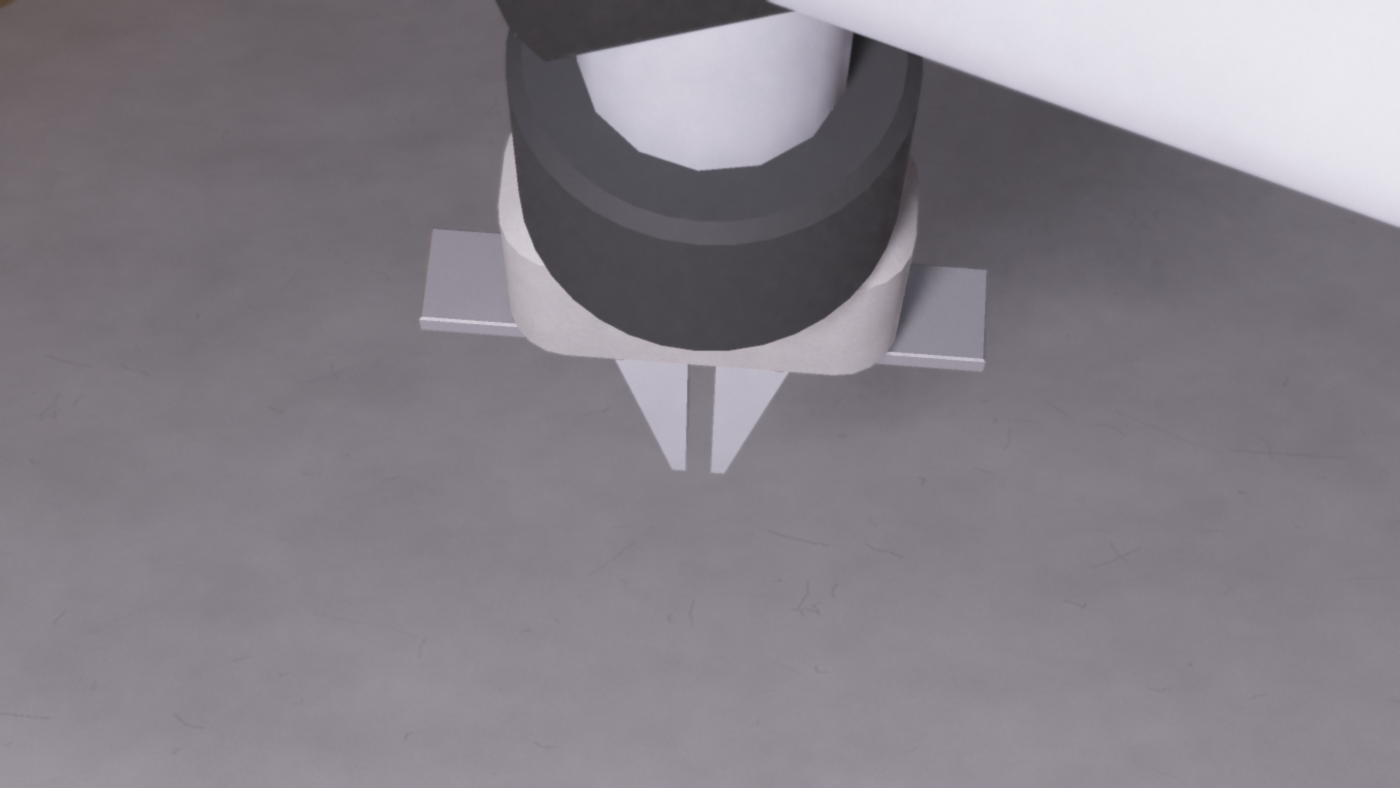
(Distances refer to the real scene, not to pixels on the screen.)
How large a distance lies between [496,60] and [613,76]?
2.704 ft

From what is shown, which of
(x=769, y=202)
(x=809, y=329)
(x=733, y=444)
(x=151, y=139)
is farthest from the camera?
(x=151, y=139)

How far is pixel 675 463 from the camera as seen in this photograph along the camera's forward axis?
63.4 centimetres

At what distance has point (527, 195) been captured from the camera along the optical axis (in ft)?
1.576

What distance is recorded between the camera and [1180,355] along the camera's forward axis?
962mm

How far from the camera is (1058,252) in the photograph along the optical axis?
1042 millimetres

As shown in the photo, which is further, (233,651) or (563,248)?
(233,651)

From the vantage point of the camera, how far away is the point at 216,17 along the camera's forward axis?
4.321 ft

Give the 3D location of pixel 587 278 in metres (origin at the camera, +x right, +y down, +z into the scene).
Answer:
(-0.021, -0.021, 0.480)

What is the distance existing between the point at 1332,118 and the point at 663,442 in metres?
0.365

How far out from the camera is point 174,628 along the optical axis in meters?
0.827

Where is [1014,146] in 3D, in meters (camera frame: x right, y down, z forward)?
(0.137, -0.108, 1.136)

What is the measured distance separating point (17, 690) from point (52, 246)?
327 mm

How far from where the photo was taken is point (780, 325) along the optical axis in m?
0.486

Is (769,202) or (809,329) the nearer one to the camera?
(769,202)

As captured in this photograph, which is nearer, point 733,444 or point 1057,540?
point 733,444

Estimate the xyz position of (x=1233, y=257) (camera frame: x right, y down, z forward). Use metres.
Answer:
(0.212, -0.054, 1.032)

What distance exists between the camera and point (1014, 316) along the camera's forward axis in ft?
3.262

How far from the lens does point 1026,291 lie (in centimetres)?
101.2

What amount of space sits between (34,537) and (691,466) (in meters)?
0.225

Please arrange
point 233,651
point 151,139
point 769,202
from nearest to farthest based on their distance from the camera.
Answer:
point 769,202, point 233,651, point 151,139

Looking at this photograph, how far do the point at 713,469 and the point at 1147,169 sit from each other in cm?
52.2

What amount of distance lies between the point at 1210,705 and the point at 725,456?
218 mm
